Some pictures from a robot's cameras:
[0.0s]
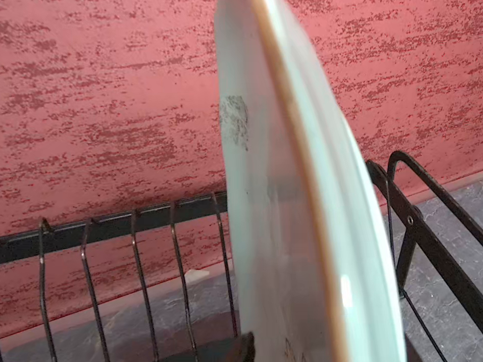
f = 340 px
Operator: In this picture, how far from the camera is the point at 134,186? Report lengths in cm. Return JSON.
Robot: {"estimate_cm": 41.9}
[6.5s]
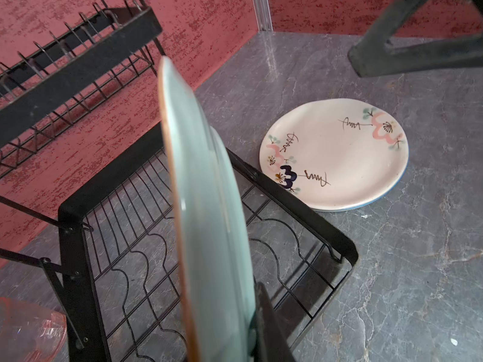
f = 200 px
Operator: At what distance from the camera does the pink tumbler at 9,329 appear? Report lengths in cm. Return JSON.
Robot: {"estimate_cm": 24.2}
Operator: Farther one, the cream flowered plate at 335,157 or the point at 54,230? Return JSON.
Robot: {"estimate": "point at 54,230"}
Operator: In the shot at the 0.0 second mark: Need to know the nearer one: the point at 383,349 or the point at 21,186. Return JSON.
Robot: {"estimate": "point at 383,349"}
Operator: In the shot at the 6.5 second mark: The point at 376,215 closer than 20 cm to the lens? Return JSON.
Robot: {"estimate": false}
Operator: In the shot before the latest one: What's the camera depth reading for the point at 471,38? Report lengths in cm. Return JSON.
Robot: {"estimate_cm": 42.0}
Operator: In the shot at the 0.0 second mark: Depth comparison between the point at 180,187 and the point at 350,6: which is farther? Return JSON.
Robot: {"estimate": "point at 180,187"}
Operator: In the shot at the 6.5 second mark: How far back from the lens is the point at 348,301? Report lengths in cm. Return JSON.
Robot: {"estimate_cm": 22.4}
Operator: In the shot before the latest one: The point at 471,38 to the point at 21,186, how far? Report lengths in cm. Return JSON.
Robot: {"estimate_cm": 56.3}
